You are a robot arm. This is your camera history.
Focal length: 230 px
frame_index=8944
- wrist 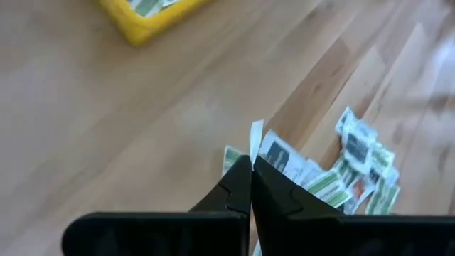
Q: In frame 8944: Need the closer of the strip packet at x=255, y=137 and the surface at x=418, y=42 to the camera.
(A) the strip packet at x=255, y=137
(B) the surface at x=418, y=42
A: (A) the strip packet at x=255, y=137
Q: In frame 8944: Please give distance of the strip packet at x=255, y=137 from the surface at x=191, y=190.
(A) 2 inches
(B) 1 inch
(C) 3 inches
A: (C) 3 inches
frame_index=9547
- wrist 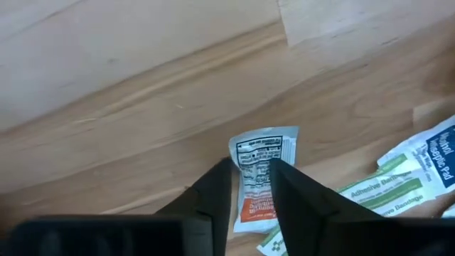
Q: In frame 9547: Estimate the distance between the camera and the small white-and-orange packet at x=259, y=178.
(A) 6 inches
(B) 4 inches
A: (B) 4 inches
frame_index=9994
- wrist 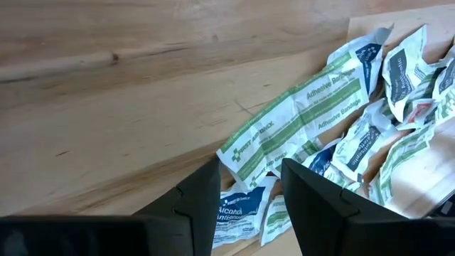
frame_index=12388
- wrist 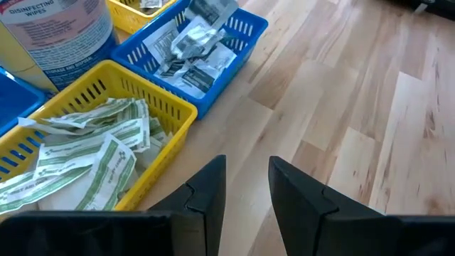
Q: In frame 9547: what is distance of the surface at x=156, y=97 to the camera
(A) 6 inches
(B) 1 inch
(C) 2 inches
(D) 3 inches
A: (D) 3 inches
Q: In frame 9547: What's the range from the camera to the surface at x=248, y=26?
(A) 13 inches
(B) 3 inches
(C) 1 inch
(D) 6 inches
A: (B) 3 inches
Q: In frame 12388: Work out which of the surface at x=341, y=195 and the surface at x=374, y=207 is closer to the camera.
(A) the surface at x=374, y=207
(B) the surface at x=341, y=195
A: (B) the surface at x=341, y=195
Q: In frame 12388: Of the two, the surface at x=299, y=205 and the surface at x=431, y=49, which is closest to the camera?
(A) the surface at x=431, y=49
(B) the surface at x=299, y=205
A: (B) the surface at x=299, y=205
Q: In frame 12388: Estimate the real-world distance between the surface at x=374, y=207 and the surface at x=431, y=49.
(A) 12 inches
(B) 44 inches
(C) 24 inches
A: (A) 12 inches
